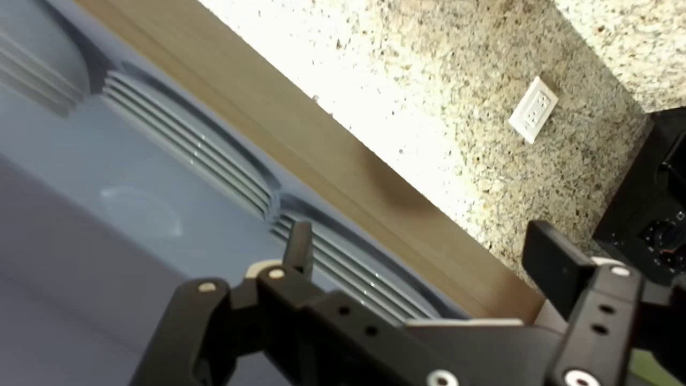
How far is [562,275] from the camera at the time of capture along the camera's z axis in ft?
0.432

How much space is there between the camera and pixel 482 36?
73.6 cm

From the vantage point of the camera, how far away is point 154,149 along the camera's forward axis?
56.3cm

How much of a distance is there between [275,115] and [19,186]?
424 millimetres

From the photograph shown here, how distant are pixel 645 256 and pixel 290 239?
866mm

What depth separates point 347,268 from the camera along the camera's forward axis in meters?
0.390

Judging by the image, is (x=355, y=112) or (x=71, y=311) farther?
(x=355, y=112)

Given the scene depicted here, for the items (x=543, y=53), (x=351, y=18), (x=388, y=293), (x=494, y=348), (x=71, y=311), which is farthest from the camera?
(x=543, y=53)

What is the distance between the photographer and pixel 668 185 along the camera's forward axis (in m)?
0.760

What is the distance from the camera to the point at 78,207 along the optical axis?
546 millimetres

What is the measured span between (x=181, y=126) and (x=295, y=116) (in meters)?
0.102

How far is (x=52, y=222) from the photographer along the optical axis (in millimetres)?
539

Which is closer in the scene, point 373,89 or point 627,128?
point 373,89

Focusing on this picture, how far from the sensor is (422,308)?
402 millimetres

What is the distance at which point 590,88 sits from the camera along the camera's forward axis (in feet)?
2.672

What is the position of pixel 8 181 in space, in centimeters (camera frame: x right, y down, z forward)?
(-44.9, -1.6, 52.5)

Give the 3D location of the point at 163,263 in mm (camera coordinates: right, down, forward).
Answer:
(-266, 102, 574)

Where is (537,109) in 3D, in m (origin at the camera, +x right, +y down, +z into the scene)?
(0.380, -0.166, 0.779)

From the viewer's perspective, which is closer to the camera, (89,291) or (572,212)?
(89,291)

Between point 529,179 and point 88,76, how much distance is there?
0.743 meters

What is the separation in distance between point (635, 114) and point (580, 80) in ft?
0.542

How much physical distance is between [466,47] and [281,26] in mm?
340

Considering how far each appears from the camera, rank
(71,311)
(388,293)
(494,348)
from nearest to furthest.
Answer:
(494,348) → (388,293) → (71,311)
